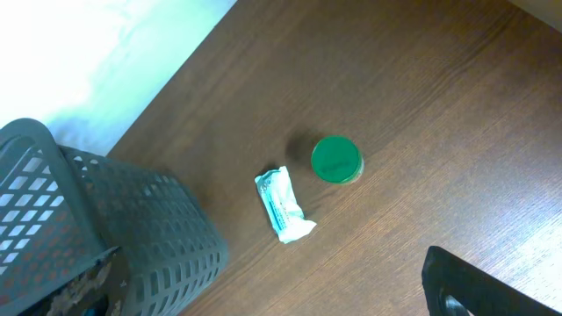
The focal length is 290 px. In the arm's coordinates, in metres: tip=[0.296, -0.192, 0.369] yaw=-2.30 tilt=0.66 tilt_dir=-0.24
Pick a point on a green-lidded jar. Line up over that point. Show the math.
Green-lidded jar: at (338, 162)
Where the gripper would land: (362, 213)
Gap right in the image ≈ -0.024 m
Gap up in the image ≈ 0.071 m
Image right, in the arm's axes = (cos(yaw), sin(yaw)) = (cos(-2.30), sin(-2.30)) = (-0.666, -0.746)
Image up, in the arm's axes = (-sin(yaw), cos(yaw)) = (0.746, -0.666)
Move = gap right × image right + gap up × image up = -0.024 × (-0.666, -0.746) + 0.071 × (0.746, -0.666) = (0.069, -0.029) m
Goal = tip + move = (0.296, -0.192) + (0.069, -0.029) = (0.365, -0.221) m
Distance to move = √(0.069² + (-0.029)²) = 0.075 m
Already lined up (within 0.02 m)? 0.075 ≥ 0.02, so no
